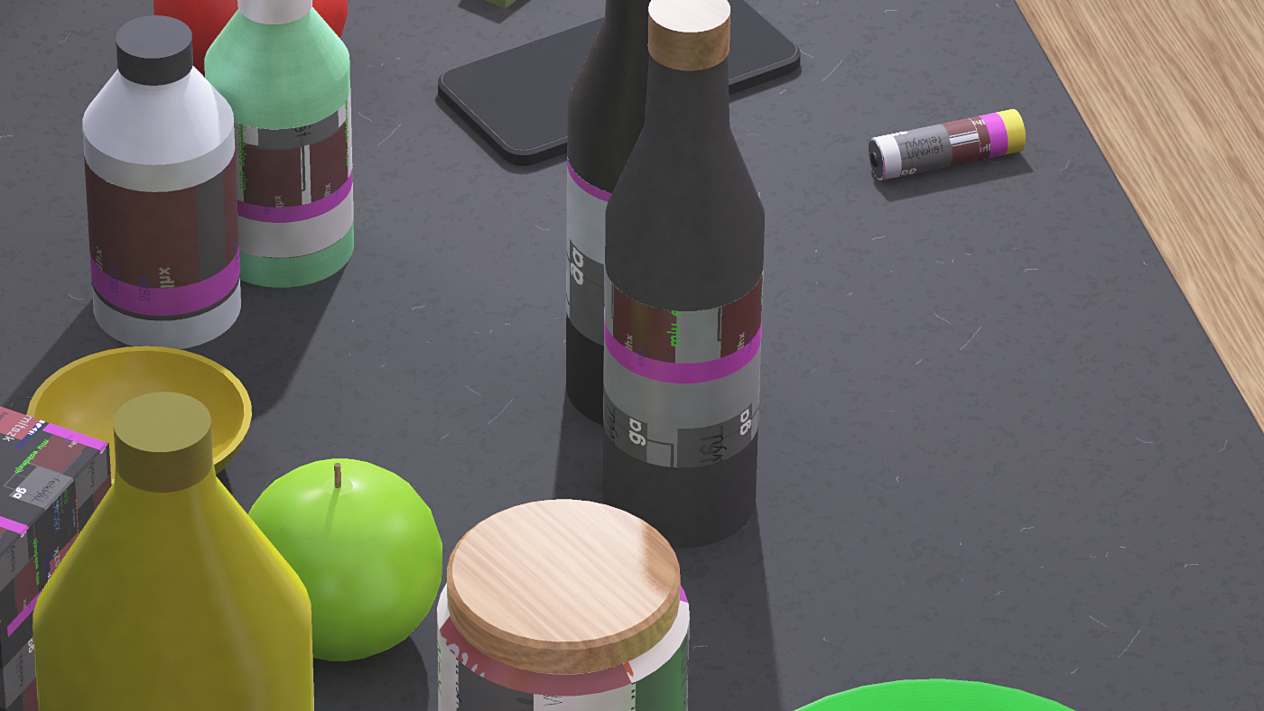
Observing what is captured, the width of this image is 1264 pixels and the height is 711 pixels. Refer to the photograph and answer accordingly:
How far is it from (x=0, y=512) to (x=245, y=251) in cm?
30.6

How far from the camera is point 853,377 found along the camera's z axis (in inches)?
87.82

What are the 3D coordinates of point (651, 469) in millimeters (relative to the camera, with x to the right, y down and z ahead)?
(7, 44, 2123)

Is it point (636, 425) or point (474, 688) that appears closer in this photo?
point (474, 688)

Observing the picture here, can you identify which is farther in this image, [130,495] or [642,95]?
[642,95]

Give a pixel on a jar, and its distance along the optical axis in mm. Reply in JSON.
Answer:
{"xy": [562, 614], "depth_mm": 1921}

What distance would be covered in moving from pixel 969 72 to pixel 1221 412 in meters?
0.254

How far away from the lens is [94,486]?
2.018 metres

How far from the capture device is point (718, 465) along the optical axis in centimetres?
212.3

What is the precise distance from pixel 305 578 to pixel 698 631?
15.9 cm

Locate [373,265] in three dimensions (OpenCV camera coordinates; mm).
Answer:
(-107, -37, 2287)

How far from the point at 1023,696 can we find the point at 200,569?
44.5cm

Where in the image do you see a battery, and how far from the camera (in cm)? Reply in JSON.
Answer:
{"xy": [946, 144], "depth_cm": 233.4}

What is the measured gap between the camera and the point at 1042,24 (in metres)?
3.729

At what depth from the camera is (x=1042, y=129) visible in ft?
7.773

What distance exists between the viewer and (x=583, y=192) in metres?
2.143

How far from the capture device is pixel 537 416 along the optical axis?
2.208 m

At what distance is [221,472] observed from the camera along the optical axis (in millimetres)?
2178

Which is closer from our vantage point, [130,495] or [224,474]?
[130,495]
